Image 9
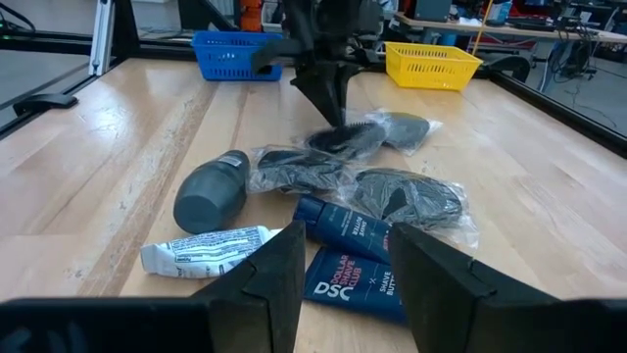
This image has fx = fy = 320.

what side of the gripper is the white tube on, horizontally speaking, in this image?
left
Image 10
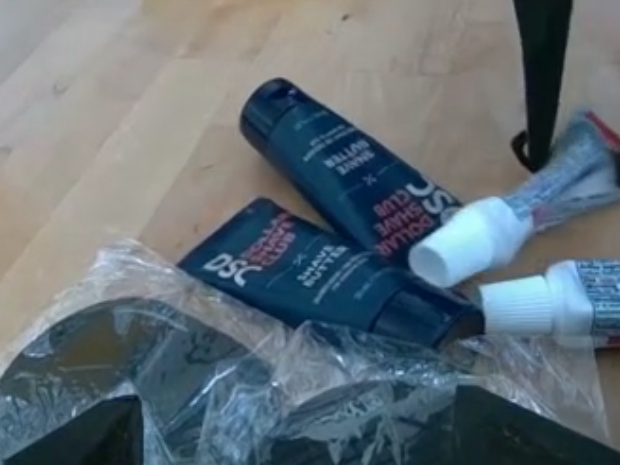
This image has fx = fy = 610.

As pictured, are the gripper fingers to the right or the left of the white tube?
left
